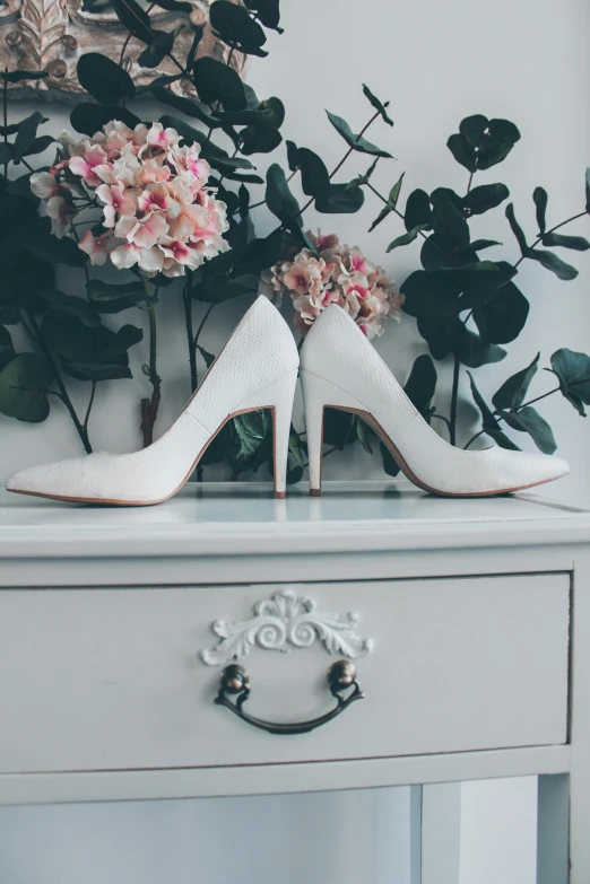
Input: wondering how long the metal drawer pull handle located at (242, 690) is
Report lengths in inches. Reply in plain English.
Output: A ruler laid along the metal drawer pull handle located at (242, 690) would read about 3.9 inches.
Input: Tell me the actual length of the decorative carved ornament located at (285, 631). Report lengths in inches. Reply in plain English.
Output: In real life, the decorative carved ornament located at (285, 631) is about 4.1 inches long.
